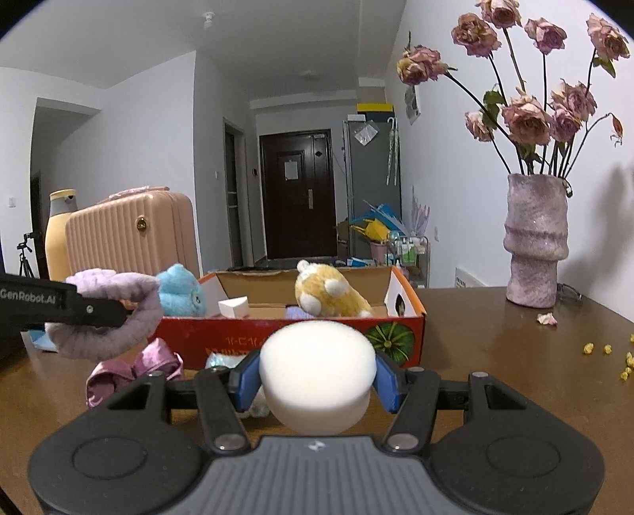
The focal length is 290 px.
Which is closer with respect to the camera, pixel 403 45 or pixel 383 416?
pixel 383 416

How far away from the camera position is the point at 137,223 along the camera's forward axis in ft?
1.499

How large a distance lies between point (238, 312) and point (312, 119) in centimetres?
464.6

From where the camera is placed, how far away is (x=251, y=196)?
4131 mm

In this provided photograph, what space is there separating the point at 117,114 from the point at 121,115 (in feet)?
0.312

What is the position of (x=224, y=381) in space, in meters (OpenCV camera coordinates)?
(-0.032, 0.033, 0.094)

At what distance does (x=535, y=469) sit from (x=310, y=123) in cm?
492.9

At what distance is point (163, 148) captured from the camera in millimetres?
2392

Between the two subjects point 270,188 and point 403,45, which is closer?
point 403,45

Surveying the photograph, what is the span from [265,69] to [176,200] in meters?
3.473

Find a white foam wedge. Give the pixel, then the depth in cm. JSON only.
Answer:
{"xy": [234, 307], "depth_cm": 37.8}

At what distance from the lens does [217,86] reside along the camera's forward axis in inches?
106.58

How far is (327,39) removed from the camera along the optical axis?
2.227 metres

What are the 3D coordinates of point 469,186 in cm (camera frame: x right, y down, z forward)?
(68.7, -45.0, 115.6)

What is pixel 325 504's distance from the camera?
0.039 m

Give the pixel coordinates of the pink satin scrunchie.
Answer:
(135, 370)

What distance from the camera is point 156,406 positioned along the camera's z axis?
67 millimetres

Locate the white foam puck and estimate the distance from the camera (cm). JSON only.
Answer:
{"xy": [317, 376], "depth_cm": 11.1}

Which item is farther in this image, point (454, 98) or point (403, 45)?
point (403, 45)

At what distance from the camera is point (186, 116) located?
229.4 cm
